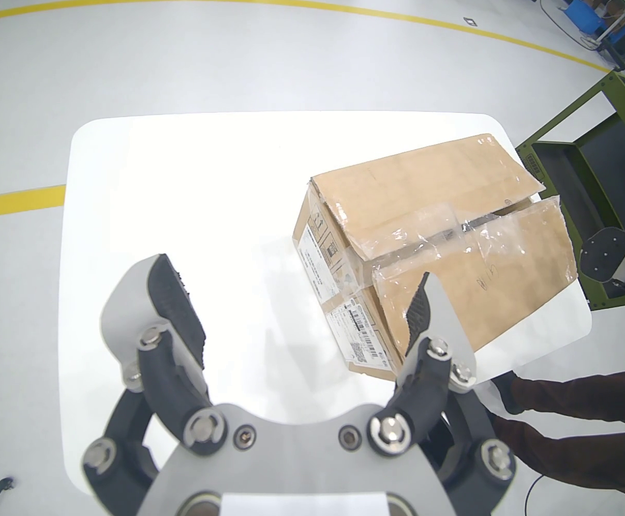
What's the 3D distance the spot at pixel x=232, y=75 to the spot at pixel x=536, y=162, in meters?
1.543 m
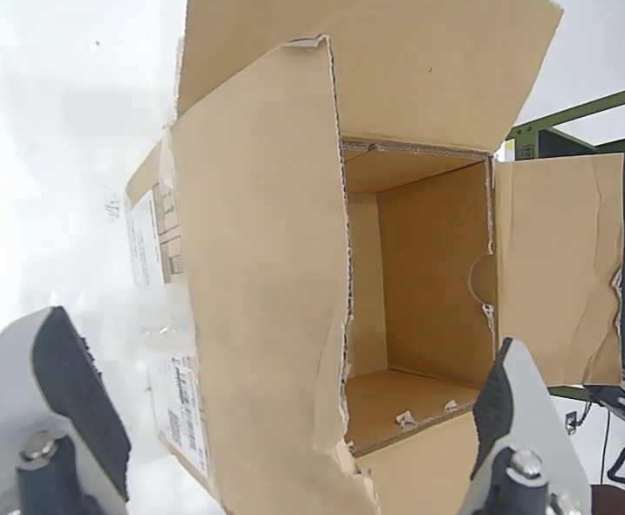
What's the 3D distance the spot at pixel x=557, y=89 to the spot at pixel x=364, y=149, in meters?
2.270 m
